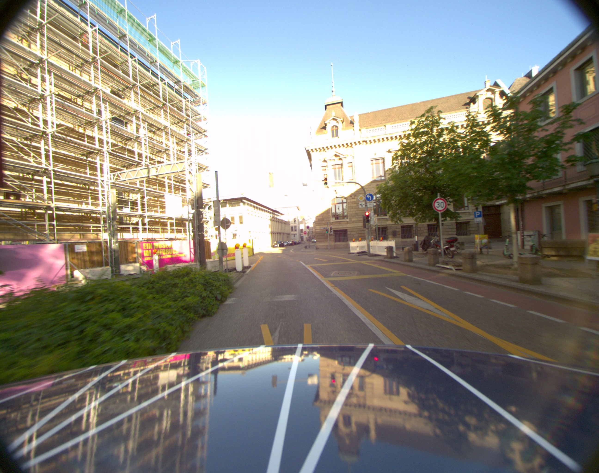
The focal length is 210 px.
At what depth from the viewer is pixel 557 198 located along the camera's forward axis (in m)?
12.8

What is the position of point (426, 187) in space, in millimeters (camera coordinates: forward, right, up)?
(14903, 8926, 3601)

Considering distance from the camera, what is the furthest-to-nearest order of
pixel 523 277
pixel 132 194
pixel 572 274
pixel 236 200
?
pixel 236 200 > pixel 132 194 > pixel 572 274 > pixel 523 277

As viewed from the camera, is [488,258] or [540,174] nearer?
[540,174]

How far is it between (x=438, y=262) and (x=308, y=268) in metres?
7.05

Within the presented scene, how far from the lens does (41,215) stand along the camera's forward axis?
12.8 m

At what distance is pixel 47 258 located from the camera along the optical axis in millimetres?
8354

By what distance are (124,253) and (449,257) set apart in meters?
17.7

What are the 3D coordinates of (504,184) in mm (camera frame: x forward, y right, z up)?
(7000, 6788, 1810)

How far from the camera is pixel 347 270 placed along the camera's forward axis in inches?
419

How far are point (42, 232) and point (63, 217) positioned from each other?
1.44m

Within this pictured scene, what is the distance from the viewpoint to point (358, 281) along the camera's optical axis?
799 cm

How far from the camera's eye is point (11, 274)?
7.40 meters

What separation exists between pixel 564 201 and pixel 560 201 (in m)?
0.31

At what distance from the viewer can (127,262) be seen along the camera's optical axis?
11450 millimetres

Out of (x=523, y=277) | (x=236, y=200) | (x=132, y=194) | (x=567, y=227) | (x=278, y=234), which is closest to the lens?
(x=523, y=277)

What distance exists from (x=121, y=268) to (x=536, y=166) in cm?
1745

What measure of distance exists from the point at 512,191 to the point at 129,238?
77.5ft

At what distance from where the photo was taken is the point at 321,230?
3097cm

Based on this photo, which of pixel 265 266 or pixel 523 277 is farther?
pixel 265 266

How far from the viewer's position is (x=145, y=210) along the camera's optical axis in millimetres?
19123

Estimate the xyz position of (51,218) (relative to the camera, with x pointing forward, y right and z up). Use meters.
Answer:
(13.19, -15.60, 1.25)

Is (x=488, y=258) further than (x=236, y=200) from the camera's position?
No
